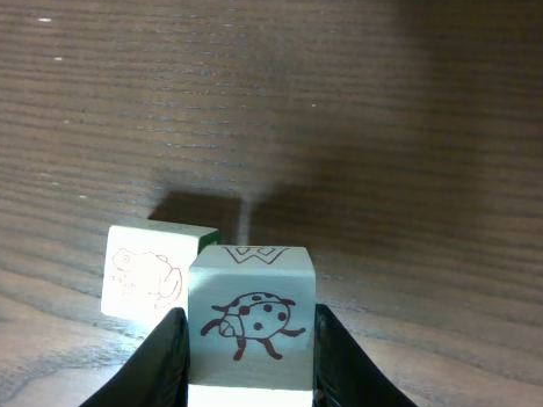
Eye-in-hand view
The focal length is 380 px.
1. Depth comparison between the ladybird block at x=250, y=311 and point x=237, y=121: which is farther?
point x=237, y=121
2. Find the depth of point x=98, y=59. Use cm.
14.8 cm
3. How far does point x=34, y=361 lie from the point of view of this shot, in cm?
15.2 cm
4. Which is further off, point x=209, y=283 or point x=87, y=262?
point x=87, y=262
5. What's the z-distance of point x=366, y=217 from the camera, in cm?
14.1 cm
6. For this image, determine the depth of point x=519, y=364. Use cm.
13.7 cm
